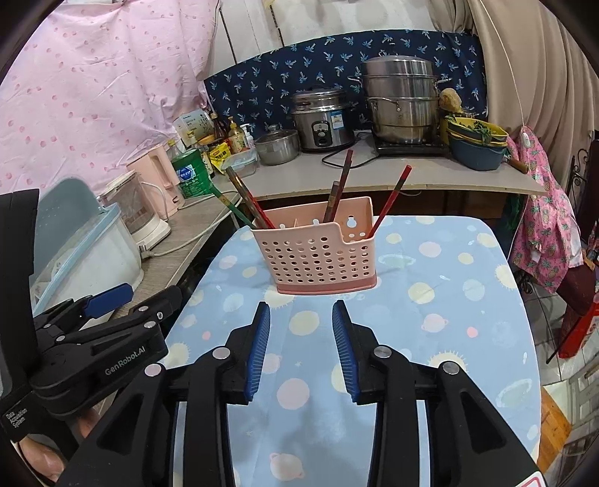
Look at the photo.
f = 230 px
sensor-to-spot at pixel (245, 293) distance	18 inches.
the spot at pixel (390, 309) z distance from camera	14 inches.
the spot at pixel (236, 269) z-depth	20 inches.
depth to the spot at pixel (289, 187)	28 inches.
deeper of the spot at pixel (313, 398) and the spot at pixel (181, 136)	The spot at pixel (181, 136).
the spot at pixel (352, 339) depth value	3 inches.
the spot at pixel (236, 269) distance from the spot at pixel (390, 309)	13 inches.
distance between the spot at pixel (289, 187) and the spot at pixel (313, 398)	23 inches.
